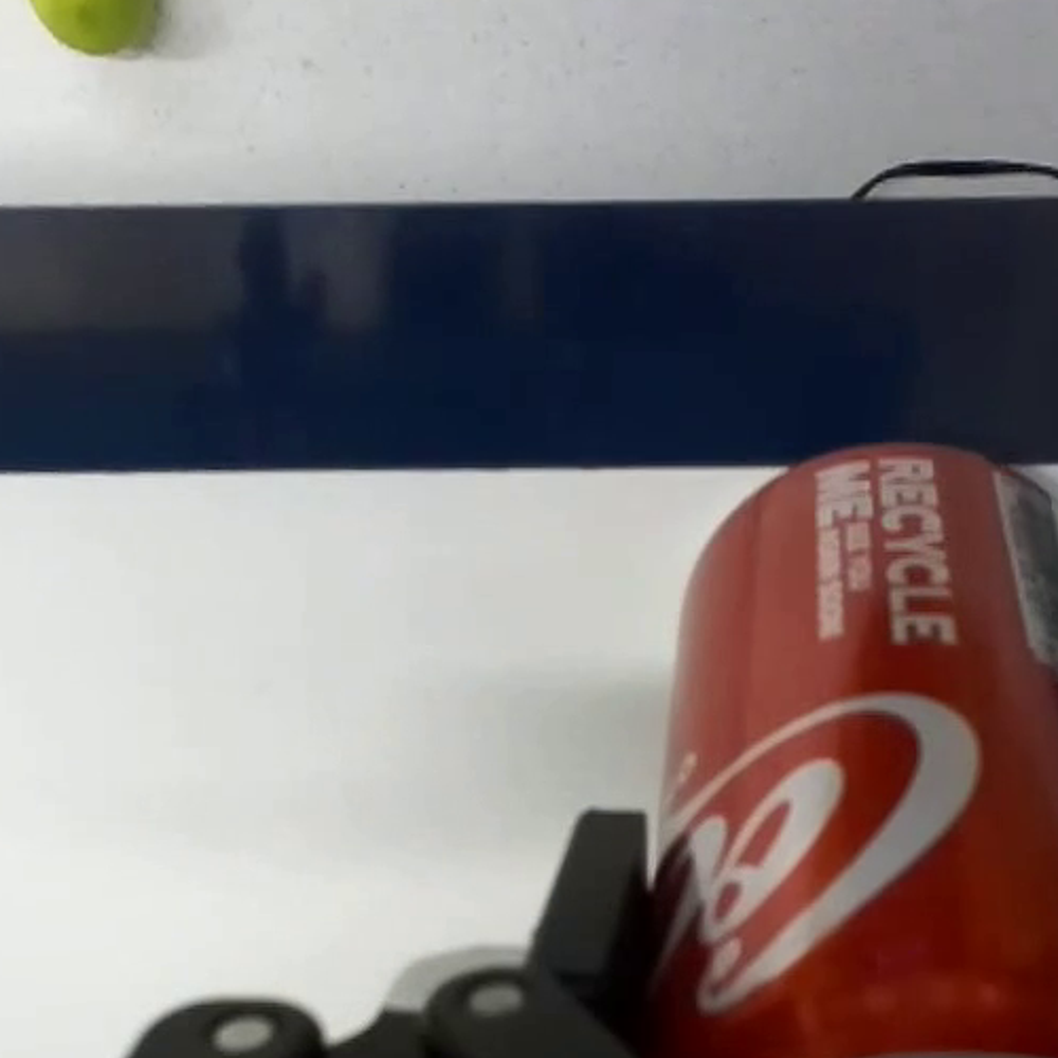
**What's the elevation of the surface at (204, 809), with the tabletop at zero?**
roughly 0.0 cm

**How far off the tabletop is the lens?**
roughly 16.2 cm

